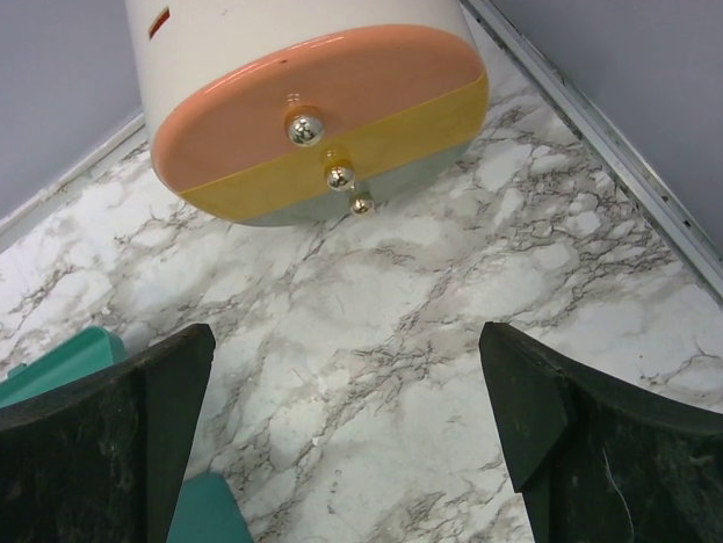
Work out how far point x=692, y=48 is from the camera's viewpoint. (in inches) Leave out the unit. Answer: 12.8
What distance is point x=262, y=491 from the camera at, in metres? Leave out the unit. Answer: 0.454
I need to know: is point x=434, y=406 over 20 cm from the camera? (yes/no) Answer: Yes.
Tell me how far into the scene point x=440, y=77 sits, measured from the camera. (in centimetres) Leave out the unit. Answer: 26.4
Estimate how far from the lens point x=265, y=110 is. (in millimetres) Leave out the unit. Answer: 250
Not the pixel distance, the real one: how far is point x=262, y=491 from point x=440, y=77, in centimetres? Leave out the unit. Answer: 41.0
